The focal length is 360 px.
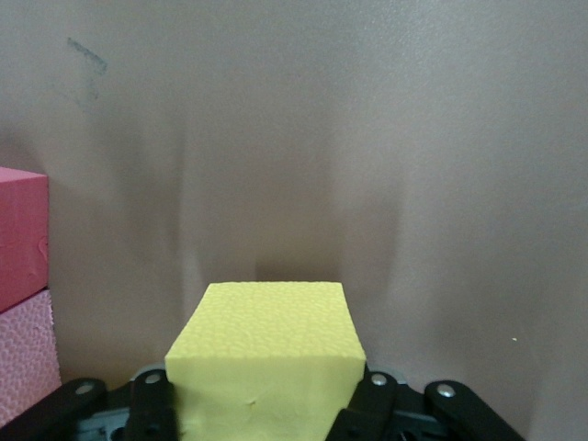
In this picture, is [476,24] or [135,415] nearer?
[135,415]

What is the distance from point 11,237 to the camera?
15.7 centimetres

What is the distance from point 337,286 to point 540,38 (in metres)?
0.13

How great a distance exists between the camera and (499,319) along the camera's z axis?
0.566ft

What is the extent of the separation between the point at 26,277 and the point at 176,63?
124 millimetres

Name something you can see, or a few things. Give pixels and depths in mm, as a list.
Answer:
- yellow block [266,354]: 106 mm

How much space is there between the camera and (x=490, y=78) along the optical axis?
5.85 inches

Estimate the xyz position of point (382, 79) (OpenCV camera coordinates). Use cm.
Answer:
(3.7, -6.2, 15.1)

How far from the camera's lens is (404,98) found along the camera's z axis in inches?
6.00

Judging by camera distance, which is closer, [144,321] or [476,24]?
[476,24]

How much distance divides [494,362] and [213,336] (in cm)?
14.6

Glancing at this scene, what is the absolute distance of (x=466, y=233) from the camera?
16.4 cm

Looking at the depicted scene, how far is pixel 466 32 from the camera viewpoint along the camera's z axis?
14.5 centimetres

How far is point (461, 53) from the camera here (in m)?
0.15

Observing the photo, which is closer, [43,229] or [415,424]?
[415,424]

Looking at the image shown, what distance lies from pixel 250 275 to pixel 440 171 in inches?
3.98

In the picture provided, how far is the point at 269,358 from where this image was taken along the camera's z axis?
105mm

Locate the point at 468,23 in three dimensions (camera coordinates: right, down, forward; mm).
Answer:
(70, -82, 144)
